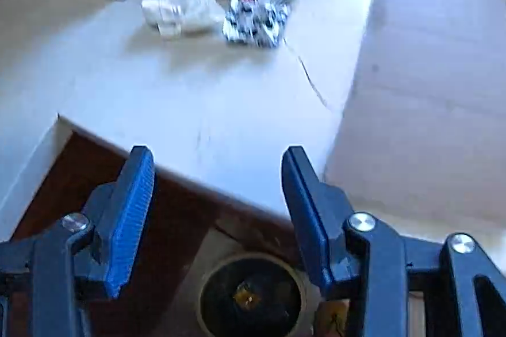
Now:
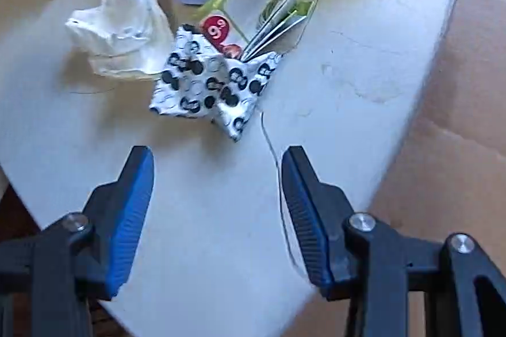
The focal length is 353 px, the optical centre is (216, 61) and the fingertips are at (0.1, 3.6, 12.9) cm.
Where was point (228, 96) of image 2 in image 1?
[268, 24]
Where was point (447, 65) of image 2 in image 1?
[379, 2]
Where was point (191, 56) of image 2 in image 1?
[243, 7]
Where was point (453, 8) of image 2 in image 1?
out of view
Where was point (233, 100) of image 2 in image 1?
[271, 26]
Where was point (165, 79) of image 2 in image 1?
[228, 21]
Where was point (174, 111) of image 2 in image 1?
[236, 37]
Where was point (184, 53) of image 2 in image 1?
[237, 8]
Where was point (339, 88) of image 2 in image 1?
[323, 21]
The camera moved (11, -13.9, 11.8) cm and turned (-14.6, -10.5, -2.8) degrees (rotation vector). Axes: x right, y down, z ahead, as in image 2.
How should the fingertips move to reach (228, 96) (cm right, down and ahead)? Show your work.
Same point in image 1: (268, 24)
Lens distortion: small
Corrected for the turn = (268, 24) rotated by (14.6, 10.5, 2.8) degrees = (347, -71)
Parallax in y = -71 - 96 = -167 px
Pixels from centre = -71 - 61 = -132 px
Depth = (focal length × move down - pixels from centre × move ahead) / parallax = (353 × (-13.9) - (-132) × 11.8) / (-167) = (-4906.7 - (-1557.6)) / (-167) = -3349.1 / (-167) = 20.1 cm
Right of the camera = (x - centre x) × depth / focal length = (228 - 216) × 20.1 / 353 = 0.7 cm
Down from the camera = (y - centre y) × depth / focal length = (96 - 61) × 20.1 / 353 = 2.0 cm
Offset = (right, down, depth) - fingertips = (0.7, 2.0, 20.1) - (0.1, 3.6, 12.9) = (0.6, -1.6, 7.2) cm
Would closing now pinch that exact spot? no
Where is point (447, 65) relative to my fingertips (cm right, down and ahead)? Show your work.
Same point in image 1: (379, 2)
Lens distortion: too large to triangulate
Estimated depth ≈ 16.8 cm
Right of the camera ≈ 12.9 cm
Down from the camera ≈ 0.2 cm
Offset = (right, down, depth) - fingertips = (12.9, 0.2, 16.8) - (0.1, 3.6, 12.9) = (12.8, -3.4, 3.9) cm
Would closing now pinch that exact spot? no
